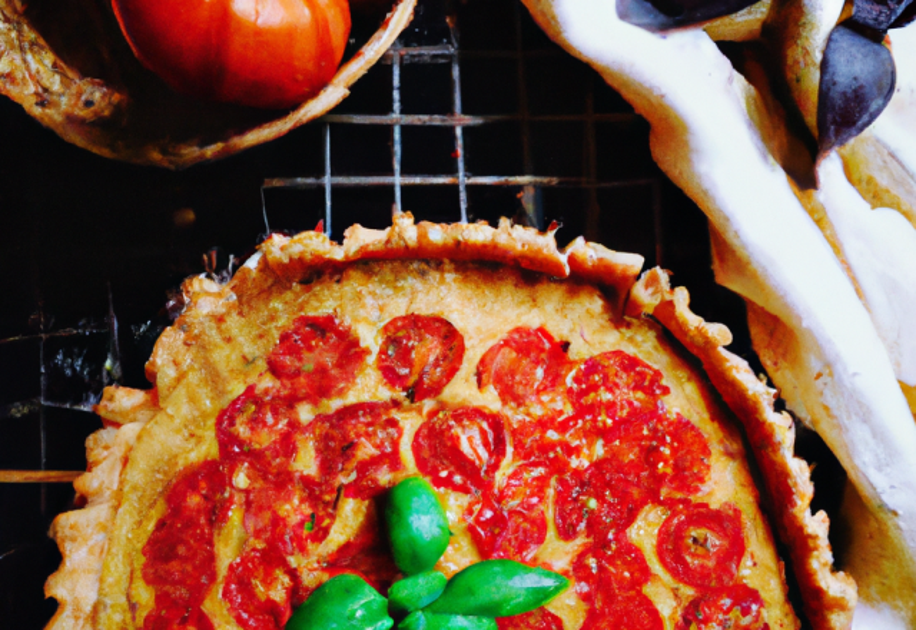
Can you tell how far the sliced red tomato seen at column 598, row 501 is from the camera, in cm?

26 cm

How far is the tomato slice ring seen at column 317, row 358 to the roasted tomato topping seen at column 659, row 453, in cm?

11 cm

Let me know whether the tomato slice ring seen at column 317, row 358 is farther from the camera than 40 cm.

no

